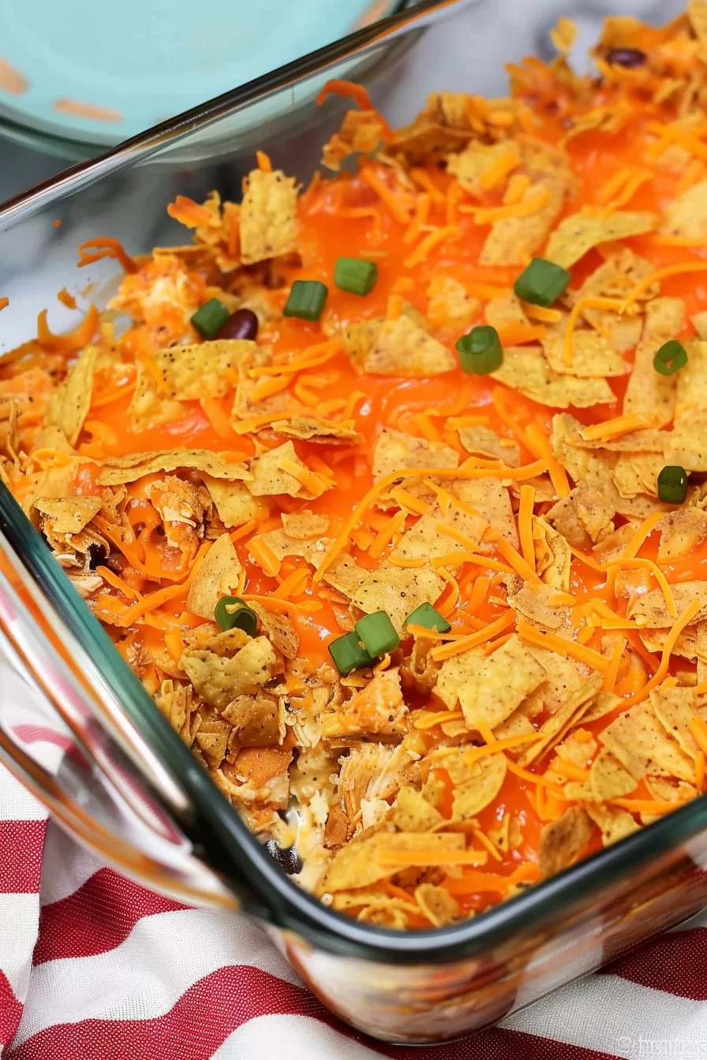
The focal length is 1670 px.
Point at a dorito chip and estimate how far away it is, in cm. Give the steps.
Position in the image: (169, 464)
Edge pixels: (102, 468), (246, 468)
Span in pixels = 246 - 102 = 144 px
True span ≈ 4.0 cm
Distance from the camera = focal length × true span / span in pixels = 1670 × 4.0 / 144 = 46.4 cm
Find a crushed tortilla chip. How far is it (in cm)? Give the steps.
Position in the image: (595, 233)
Edge pixels: (545, 248), (656, 214)
Span in pixels = √((656 - 545)² + (248 - 214)²) = 116 px
True span ≈ 3.6 cm
Distance from the camera = focal length × true span / span in pixels = 1670 × 3.6 / 116 = 51.8 cm
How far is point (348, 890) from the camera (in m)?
0.41
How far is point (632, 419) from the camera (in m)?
0.48
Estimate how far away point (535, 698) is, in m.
0.43
